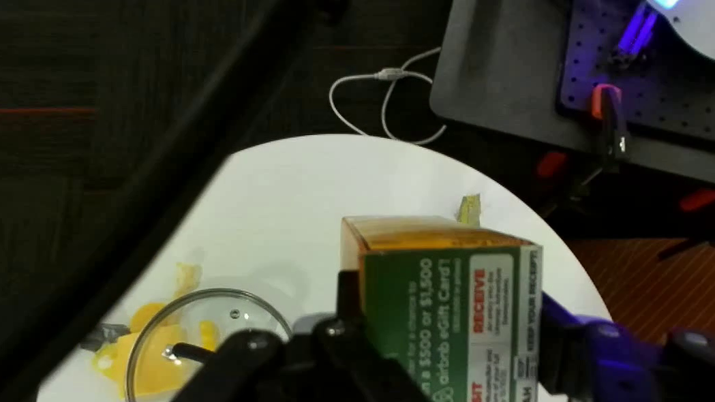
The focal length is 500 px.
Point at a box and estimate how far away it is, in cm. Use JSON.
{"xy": [448, 273], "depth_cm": 13.5}
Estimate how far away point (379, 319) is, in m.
0.14
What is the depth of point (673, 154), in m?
0.57
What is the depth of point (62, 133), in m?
1.39
